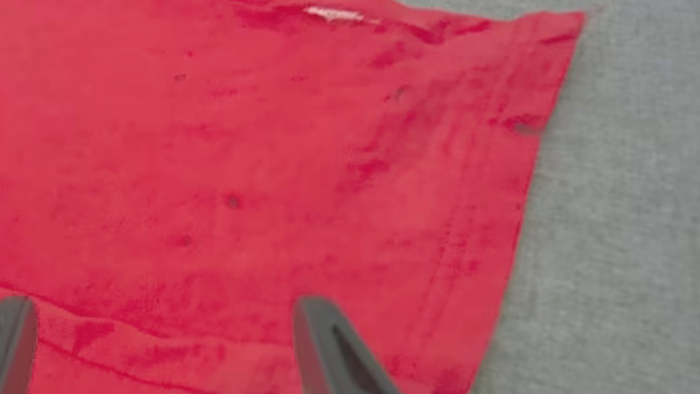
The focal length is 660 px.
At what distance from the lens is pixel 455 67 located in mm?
232

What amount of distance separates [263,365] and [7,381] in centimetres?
8.3

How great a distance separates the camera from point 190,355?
15.8cm

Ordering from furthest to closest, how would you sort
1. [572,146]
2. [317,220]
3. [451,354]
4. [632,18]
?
[632,18] → [572,146] → [317,220] → [451,354]

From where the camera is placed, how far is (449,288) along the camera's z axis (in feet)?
0.59

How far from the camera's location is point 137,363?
15.6 centimetres

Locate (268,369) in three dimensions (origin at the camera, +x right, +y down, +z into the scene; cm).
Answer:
(-1.9, 4.1, 15.6)

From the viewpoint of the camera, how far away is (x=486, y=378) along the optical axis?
16.8cm

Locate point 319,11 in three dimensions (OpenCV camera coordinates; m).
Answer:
(-0.012, -0.066, 0.248)

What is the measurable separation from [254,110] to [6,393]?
0.497ft

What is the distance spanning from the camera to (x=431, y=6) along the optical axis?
0.26m

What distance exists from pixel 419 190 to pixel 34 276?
0.370 ft

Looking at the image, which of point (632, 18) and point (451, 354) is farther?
point (632, 18)

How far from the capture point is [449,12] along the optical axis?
252 millimetres

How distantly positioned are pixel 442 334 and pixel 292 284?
39mm

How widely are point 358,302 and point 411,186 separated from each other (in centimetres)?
4.3

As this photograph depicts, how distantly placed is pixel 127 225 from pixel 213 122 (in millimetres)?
48

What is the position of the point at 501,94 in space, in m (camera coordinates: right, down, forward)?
(0.043, -0.030, 0.224)

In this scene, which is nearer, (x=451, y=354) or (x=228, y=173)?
(x=451, y=354)

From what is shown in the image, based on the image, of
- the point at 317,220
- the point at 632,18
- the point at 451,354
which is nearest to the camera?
the point at 451,354

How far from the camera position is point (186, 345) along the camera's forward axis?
159 mm

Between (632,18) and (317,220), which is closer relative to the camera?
(317,220)

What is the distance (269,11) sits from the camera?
0.25m
